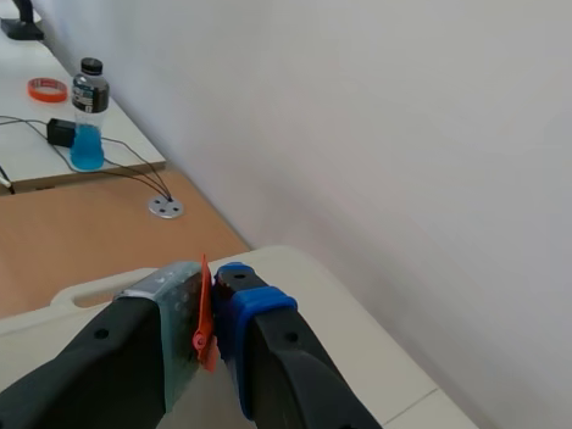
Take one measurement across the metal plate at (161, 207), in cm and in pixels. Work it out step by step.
Actual span ≈ 7.5 cm
Edge pixels: (148, 204), (184, 211)
Apparent span = √((184 − 148)² + (211 − 204)²) = 37 px
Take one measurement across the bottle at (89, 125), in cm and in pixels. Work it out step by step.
Actual span ≈ 22.2 cm
Edge pixels: (89, 170), (91, 59)
Apparent span = √((91 − 89)² + (170 − 59)²) = 111 px
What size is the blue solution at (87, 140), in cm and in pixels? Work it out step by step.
Actual span ≈ 9.1 cm
Edge pixels: (87, 124), (87, 170)
Apparent span = 170 − 124 = 46 px
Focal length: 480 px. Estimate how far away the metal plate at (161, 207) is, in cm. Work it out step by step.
Distance = focal length × actual span ÷ apparent span = 480 × 7.5 ÷ 37 = 97.3 cm
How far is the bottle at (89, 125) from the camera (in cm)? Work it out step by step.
Distance = focal length × actual span ÷ apparent span = 480 × 22.2 ÷ 111 = 96.0 cm
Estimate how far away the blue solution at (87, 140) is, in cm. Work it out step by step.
Distance = focal length × actual span ÷ apparent span = 480 × 9.1 ÷ 46 = 95.0 cm
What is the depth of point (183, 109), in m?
1.04
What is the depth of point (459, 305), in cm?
66.2
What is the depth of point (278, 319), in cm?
9.7
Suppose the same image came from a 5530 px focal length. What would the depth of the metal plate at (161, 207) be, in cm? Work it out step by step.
Distance = focal length × actual span ÷ apparent span = 5530 × 7.5 ÷ 37 = 1120.9 cm
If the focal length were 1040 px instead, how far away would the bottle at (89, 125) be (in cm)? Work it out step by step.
Distance = focal length × actual span ÷ apparent span = 1040 × 22.2 ÷ 111 = 208.0 cm
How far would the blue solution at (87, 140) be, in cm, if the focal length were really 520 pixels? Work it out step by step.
Distance = focal length × actual span ÷ apparent span = 520 × 9.1 ÷ 46 = 102.9 cm
